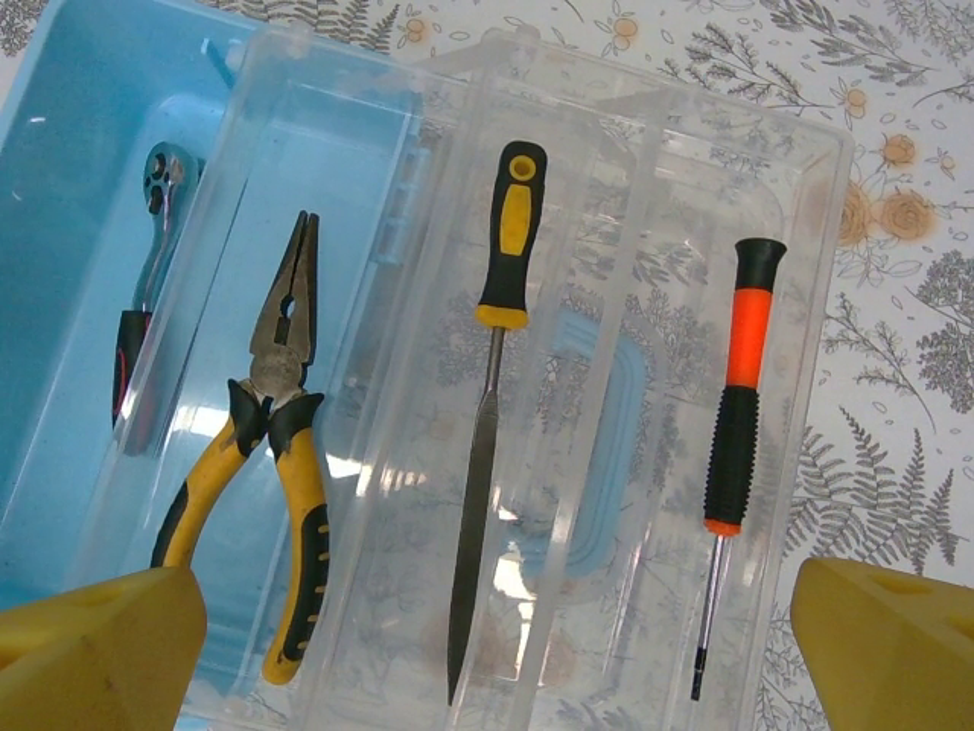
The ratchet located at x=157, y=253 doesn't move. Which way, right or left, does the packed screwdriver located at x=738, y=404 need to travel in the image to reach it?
left
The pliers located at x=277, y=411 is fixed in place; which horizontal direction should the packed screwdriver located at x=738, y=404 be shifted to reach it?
left
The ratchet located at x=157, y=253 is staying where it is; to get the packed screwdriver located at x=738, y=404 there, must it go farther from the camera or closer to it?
farther
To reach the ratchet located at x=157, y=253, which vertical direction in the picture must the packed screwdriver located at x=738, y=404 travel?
up
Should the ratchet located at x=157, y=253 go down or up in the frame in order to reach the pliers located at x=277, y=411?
down
